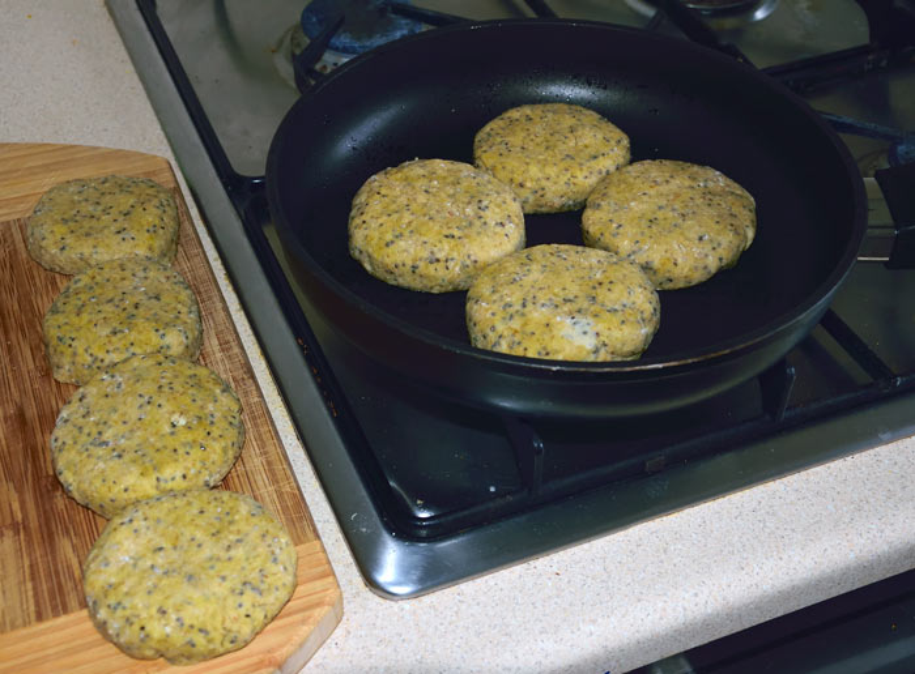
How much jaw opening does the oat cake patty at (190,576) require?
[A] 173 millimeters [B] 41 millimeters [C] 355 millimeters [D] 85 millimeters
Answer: D
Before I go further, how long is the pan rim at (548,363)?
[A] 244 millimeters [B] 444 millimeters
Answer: A
